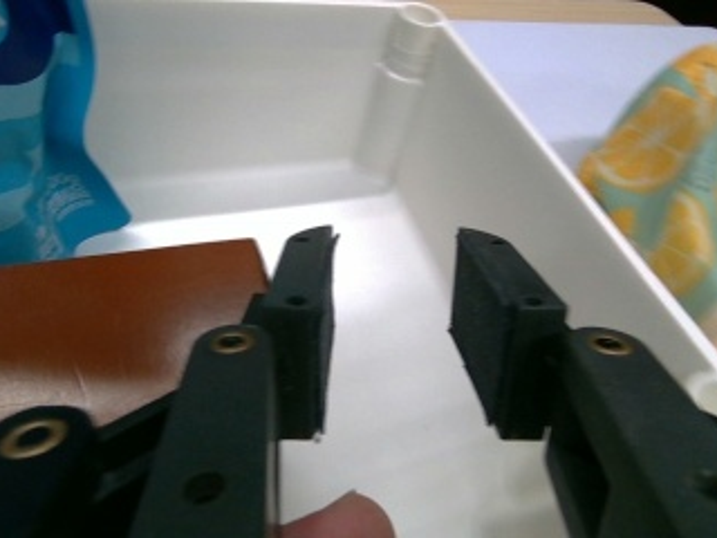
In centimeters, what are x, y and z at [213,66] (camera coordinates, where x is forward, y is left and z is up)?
(19.0, 5.7, 7.9)

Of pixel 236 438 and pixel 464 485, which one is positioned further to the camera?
pixel 464 485

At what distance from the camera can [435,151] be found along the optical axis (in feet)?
0.687

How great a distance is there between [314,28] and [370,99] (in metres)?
0.043

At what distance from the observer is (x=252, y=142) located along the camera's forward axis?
22.2 cm

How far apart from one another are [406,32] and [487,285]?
14.9cm

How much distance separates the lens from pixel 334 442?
0.166m

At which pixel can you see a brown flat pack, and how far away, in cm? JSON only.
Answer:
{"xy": [66, 337], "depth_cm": 11.6}

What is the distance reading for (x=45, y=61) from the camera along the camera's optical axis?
131 millimetres

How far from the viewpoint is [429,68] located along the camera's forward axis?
0.206 m

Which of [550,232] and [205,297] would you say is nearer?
[205,297]

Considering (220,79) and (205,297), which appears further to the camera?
(220,79)

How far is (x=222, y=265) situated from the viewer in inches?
5.31

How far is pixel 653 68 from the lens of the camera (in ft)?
1.312

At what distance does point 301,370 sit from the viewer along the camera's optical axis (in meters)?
0.083

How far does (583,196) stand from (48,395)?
0.492 feet

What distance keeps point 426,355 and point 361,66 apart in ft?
0.415

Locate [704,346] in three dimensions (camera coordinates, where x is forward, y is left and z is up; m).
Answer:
(0.118, -0.085, -0.019)
